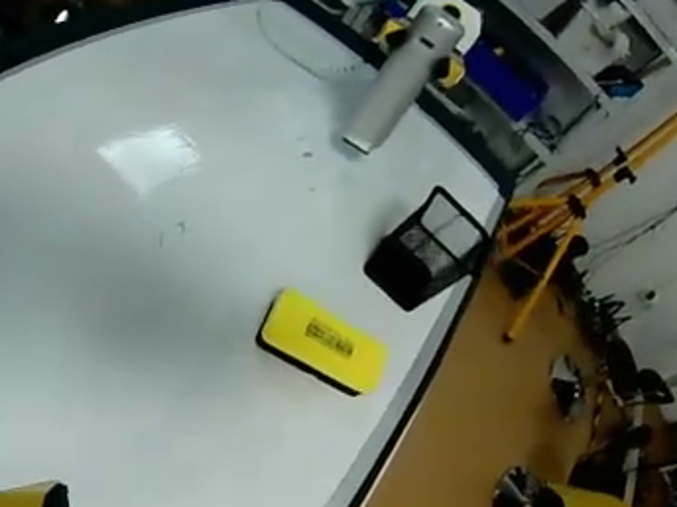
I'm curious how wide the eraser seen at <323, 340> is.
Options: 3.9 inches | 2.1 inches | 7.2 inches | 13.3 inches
2.1 inches
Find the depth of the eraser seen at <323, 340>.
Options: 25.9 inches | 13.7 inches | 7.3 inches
13.7 inches
